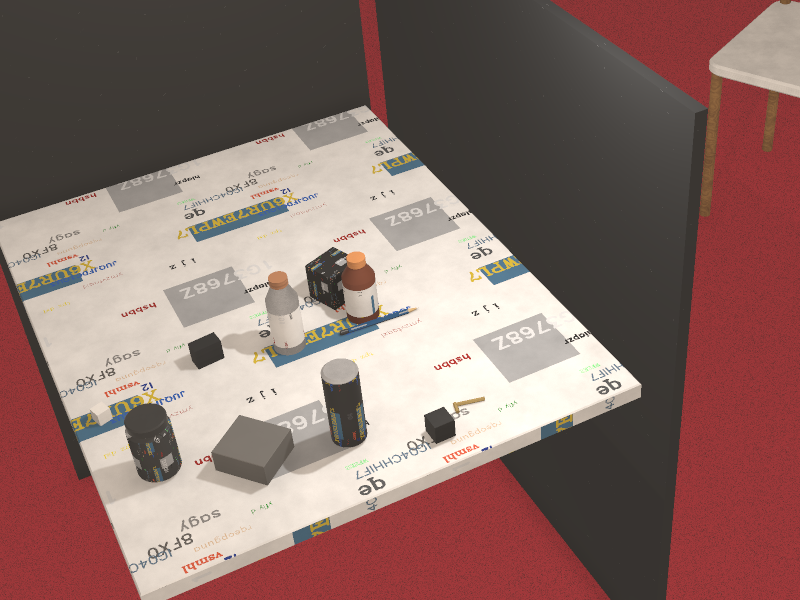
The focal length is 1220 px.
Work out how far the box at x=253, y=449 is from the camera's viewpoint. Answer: Around 5.7 feet.
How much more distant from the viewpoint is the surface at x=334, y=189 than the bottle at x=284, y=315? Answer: Around 1.3 feet.
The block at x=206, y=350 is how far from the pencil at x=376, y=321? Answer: Around 0.9 feet.
